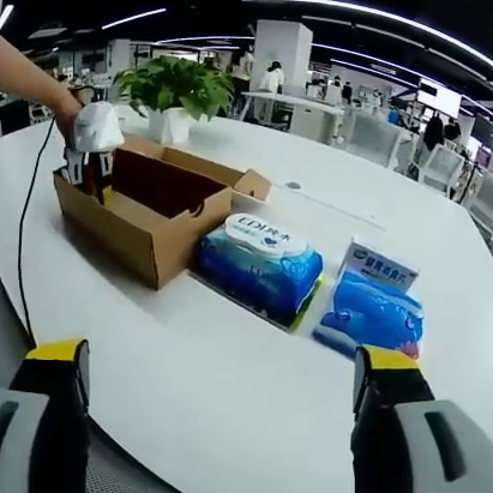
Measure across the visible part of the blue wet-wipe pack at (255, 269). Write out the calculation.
Real size ≈ 11.0 cm
Opposite edges: (238, 302), (279, 225)
Size in the image = sqrt((279 - 238)^2 + (302 - 225)^2) = 87 px
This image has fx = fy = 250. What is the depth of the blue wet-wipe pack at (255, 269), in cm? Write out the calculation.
Distance = focal length * real size / size in the image = 250 * 11.0 / 87 = 31.6 cm
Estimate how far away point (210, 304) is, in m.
0.298
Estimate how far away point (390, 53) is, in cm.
401.6
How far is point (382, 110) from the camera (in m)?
4.364
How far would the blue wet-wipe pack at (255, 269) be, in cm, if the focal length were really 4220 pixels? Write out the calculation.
Distance = focal length * real size / size in the image = 4220 * 11.0 / 87 = 533.6 cm
